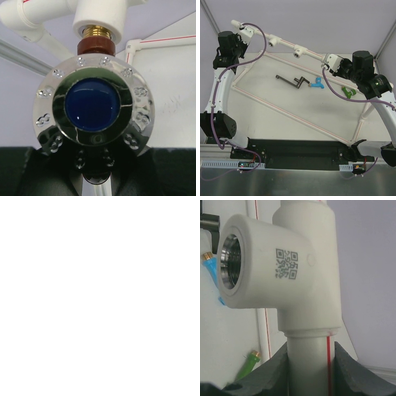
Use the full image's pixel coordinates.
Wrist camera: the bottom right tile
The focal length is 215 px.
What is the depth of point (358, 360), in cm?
80.6
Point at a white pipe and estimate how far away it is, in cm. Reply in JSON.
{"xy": [309, 383], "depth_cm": 10.8}
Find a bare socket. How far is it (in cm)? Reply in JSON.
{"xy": [230, 254], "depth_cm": 9.6}
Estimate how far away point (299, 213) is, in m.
0.103
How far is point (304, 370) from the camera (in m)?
0.108
